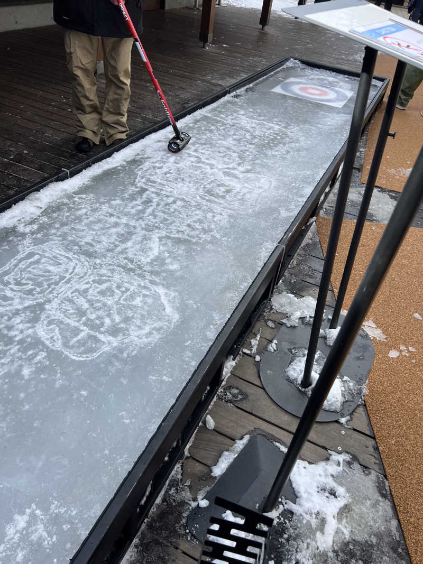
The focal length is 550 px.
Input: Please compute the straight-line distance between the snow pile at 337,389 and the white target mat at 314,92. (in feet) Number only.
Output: 9.5
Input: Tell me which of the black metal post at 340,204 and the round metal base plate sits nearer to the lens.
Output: black metal post
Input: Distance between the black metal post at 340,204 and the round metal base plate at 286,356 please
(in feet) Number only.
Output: 2.1
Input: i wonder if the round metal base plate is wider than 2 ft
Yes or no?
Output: no
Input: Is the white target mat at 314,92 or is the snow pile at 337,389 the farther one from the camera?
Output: white target mat
